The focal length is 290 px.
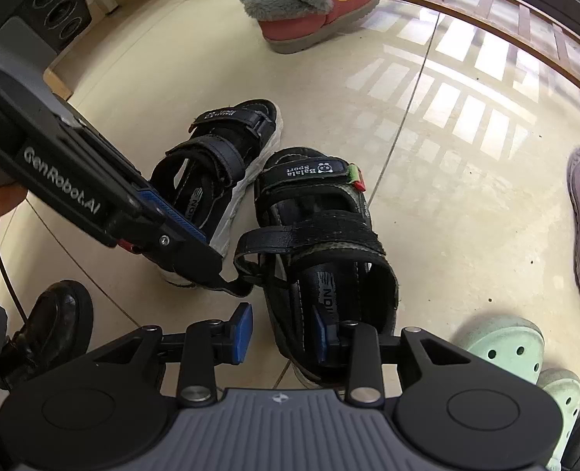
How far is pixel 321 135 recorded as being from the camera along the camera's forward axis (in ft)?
0.894

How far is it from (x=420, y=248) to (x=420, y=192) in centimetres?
5.1

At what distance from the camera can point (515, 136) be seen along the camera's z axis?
0.229 m

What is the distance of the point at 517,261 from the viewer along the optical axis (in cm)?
19.3

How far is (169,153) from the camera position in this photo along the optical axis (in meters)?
0.203

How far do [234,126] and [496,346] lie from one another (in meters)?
0.265

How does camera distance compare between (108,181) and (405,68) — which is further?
(405,68)

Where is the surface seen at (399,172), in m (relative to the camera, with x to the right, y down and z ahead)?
(0.099, -0.057, 0.243)

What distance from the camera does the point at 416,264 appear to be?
0.702 ft

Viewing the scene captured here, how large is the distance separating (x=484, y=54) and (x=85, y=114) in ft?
2.222

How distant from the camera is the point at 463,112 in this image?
251mm

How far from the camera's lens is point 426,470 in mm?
33

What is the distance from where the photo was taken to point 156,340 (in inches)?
2.94

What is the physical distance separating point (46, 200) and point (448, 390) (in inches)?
5.11

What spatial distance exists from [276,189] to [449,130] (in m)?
0.196

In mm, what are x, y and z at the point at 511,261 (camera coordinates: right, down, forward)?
(192, 21, 194)

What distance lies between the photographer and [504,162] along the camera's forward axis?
0.223 metres

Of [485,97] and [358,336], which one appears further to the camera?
[485,97]

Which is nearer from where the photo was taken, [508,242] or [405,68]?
[508,242]

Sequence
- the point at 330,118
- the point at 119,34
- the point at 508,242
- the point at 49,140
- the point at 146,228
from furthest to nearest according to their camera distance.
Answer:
the point at 119,34 → the point at 330,118 → the point at 508,242 → the point at 146,228 → the point at 49,140

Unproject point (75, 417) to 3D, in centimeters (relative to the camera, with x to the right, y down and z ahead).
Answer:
(-4.5, 3.8, 3.8)

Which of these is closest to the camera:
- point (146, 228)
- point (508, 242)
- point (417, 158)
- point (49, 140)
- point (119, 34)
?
point (49, 140)

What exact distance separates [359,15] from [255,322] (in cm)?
39.4
